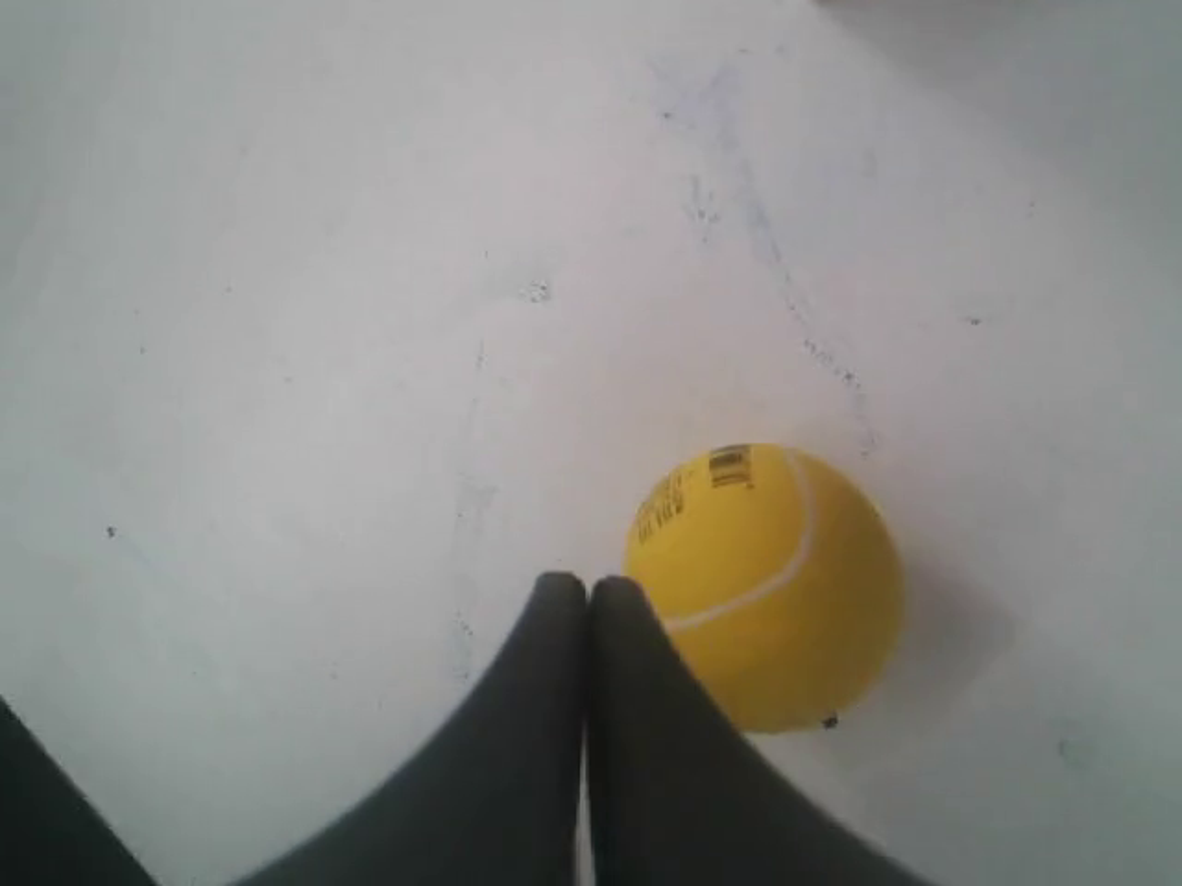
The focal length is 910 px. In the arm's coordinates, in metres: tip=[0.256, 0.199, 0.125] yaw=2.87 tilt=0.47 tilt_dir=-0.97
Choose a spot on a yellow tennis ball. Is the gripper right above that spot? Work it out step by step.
Yellow tennis ball: at (767, 584)
Where the gripper would land: (678, 565)
Gap right in the picture ≈ 0.016 m
Gap up in the picture ≈ -0.001 m
Picture right, in the arm's axes = (cos(yaw), sin(yaw)) = (cos(2.87), sin(2.87)) = (-0.963, 0.268)
Picture up, in the arm's axes = (-sin(yaw), cos(yaw)) = (-0.268, -0.963)
Move = gap right * picture right + gap up * picture up = 0.016 * (-0.963, 0.268) + (-0.001) * (-0.268, -0.963) = (-0.015, 0.005) m
New position = tip + move = (0.256, 0.199) + (-0.015, 0.005) = (0.241, 0.204) m
Length of the move = sqrt((-0.015)^2 + 0.005^2) = 0.016 m
Lined up (within 0.02 m)? 0.016 < 0.02, so yes
